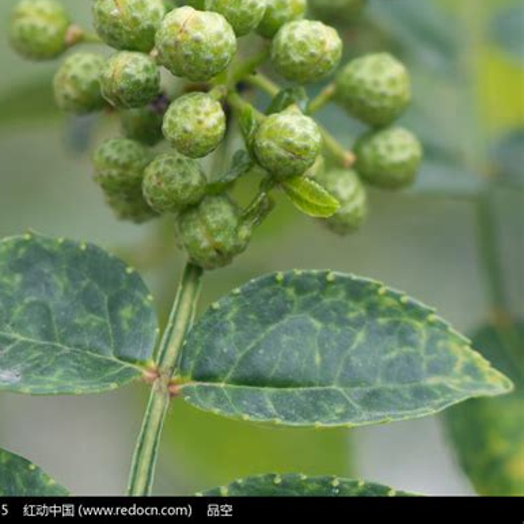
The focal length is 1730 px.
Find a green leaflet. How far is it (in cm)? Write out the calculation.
Pixel: (327, 354)
Edge pixels: (183, 349), (509, 382)
Span in the image = sqrt((509 - 183)^2 + (382 - 349)^2) = 328 px
True span ≈ 2.0 cm
Depth = focal length * true span / span in the image = 1730 * 2.0 / 328 = 10.5 cm
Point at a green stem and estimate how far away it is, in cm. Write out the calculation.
Pixel: (164, 383)
Edge pixels: (135, 494), (192, 264)
Span in the image = sqrt((192 - 135)^2 + (494 - 264)^2) = 237 px
True span ≈ 1.5 cm
Depth = focal length * true span / span in the image = 1730 * 1.5 / 237 = 10.9 cm
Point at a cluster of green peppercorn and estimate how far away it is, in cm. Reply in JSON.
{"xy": [221, 80], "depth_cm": 11.2}
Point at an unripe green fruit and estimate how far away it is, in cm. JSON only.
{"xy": [194, 44], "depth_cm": 10.6}
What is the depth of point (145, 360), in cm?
11.0
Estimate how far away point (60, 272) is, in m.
0.111
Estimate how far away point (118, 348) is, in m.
0.111
